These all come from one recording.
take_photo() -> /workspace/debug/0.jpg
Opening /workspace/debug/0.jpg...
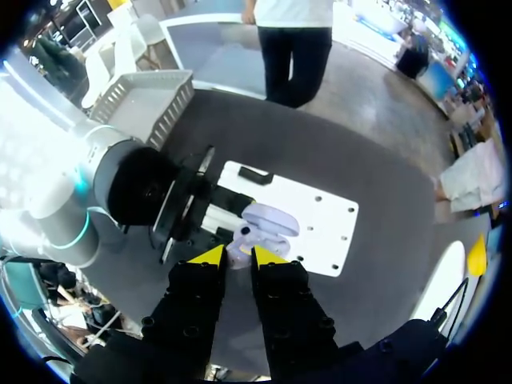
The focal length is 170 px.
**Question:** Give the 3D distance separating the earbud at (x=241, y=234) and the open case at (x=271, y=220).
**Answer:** 2.8 centimeters

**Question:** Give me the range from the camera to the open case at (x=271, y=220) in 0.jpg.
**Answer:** 12.7 centimeters

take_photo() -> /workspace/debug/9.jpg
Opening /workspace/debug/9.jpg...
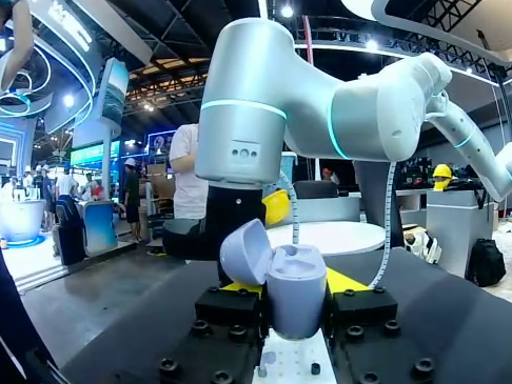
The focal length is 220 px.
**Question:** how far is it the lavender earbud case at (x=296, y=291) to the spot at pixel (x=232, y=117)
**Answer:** 16.6 centimeters

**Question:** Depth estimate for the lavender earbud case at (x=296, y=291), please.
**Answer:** 8.4 centimeters

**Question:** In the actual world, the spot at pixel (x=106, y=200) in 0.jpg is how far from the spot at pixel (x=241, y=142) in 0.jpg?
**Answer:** 29.9 centimeters

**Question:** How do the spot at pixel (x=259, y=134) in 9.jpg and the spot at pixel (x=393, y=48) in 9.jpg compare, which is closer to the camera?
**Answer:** the spot at pixel (x=259, y=134) in 9.jpg

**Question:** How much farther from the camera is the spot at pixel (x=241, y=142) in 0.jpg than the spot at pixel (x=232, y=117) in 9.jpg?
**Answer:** 15.3 centimeters

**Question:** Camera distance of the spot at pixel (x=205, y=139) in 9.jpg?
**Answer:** 21.7 centimeters

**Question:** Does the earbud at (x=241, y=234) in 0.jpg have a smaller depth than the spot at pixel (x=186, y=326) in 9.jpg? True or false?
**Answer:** true

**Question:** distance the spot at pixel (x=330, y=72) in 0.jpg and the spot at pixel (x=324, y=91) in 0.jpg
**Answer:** 35.3 centimeters

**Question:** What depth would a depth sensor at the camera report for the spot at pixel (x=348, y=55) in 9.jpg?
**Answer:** 355.8 centimeters

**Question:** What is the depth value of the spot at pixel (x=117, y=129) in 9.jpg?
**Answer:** 311.9 centimeters

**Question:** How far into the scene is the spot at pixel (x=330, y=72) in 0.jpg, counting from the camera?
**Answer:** 126.6 centimeters

